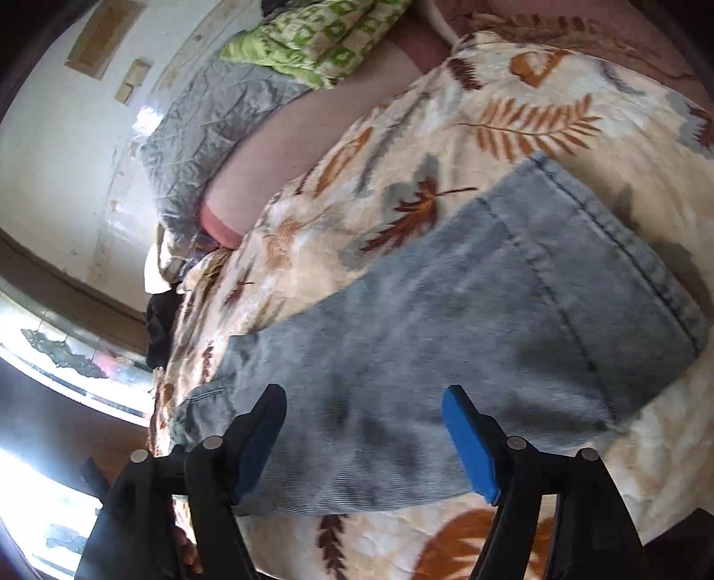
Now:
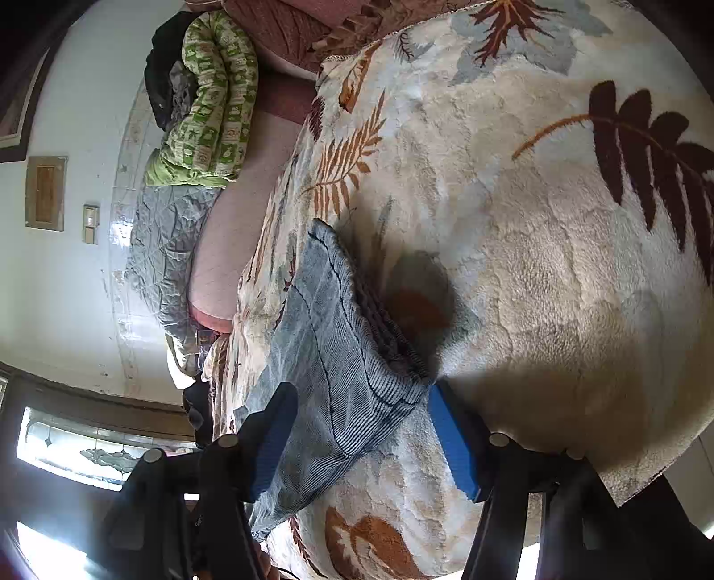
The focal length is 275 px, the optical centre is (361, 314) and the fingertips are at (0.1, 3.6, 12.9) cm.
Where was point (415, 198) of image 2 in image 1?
[667, 203]
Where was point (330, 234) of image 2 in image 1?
[568, 174]
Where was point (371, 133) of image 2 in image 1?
[580, 118]
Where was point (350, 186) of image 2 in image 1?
[553, 146]
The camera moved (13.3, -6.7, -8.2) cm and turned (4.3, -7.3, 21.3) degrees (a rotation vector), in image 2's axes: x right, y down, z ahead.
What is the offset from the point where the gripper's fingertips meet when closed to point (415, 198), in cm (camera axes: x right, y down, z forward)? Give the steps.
Same point in image 1: (667, 203)
Lens distortion: too large to triangulate
Depth by eye ≈ 14.5 cm
Right of the camera ≈ 3.1 cm
Down from the camera ≈ -6.6 cm
Offset = (right, down, depth) - fingertips = (3.1, -6.6, 14.5) - (0.1, 3.6, 12.9) = (3.0, -10.2, 1.6) cm
If I closed now, would that point be between the fingertips? no
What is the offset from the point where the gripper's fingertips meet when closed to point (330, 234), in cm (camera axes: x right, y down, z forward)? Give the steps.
Same point in image 1: (568, 174)
Lens distortion: too large to triangulate
Depth by eye ≈ 19.6 cm
Right of the camera ≈ -2.3 cm
Down from the camera ≈ -5.9 cm
Offset = (right, down, depth) - fingertips = (-2.3, -5.9, 19.6) - (0.1, 3.6, 12.9) = (-2.4, -9.5, 6.7) cm
If I closed now, would that point be between the fingertips? no
